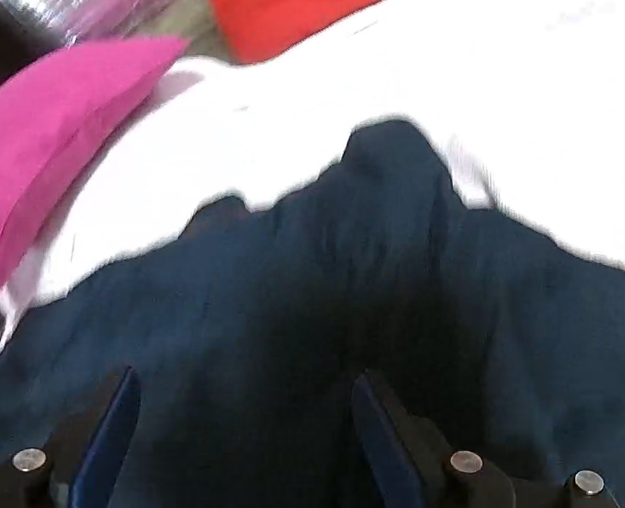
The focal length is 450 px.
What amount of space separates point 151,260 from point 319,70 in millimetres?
298

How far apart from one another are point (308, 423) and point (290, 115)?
317 mm

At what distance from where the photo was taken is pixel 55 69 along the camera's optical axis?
0.41 metres

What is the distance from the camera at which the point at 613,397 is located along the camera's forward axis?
0.11 metres

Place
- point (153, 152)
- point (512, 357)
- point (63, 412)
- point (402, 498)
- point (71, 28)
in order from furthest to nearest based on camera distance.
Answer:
point (71, 28), point (153, 152), point (63, 412), point (512, 357), point (402, 498)

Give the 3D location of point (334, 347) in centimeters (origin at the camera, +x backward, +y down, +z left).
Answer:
(-16.9, 3.6, -0.9)

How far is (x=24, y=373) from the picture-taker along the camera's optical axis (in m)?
0.23

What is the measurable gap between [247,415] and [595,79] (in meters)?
0.29

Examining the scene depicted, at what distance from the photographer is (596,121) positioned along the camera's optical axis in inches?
8.78

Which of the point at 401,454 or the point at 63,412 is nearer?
the point at 401,454

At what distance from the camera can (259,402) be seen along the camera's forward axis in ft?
0.54

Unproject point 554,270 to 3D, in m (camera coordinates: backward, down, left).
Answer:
(-0.153, 0.006, -0.094)

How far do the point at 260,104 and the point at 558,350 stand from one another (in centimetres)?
39.9

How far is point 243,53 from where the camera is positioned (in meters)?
0.56

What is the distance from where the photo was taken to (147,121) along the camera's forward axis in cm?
45.8

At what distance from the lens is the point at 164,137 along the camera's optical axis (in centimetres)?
44.7

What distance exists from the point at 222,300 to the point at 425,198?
10.2 cm

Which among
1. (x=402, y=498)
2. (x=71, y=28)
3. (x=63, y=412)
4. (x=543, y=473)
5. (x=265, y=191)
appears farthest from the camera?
(x=71, y=28)

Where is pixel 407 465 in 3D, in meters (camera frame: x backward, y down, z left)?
(-0.080, 0.041, -0.020)

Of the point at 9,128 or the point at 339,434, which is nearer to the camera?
the point at 339,434

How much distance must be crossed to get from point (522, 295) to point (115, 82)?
0.41 m

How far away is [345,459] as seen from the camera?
5.49 inches
